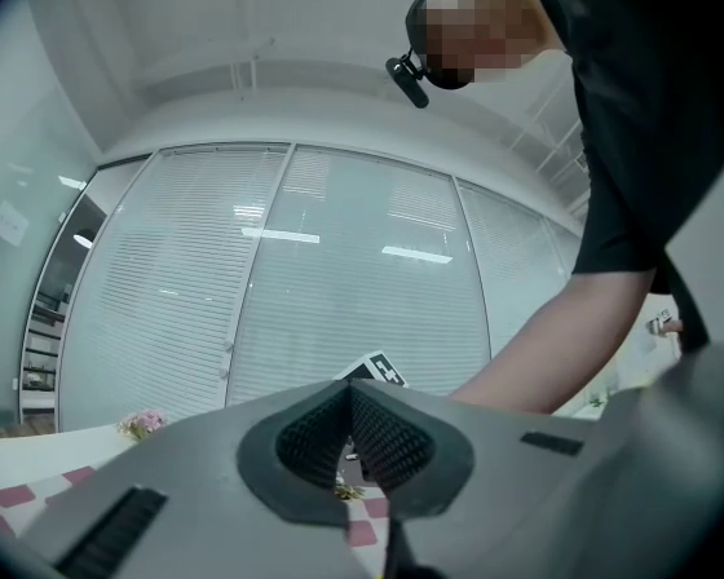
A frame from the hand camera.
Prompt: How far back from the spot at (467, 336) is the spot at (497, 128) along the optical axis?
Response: 73.5 cm

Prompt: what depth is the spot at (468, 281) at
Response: 92.3 cm

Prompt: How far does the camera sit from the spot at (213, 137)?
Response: 90.6 cm

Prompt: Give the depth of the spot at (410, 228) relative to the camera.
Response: 94.9 cm

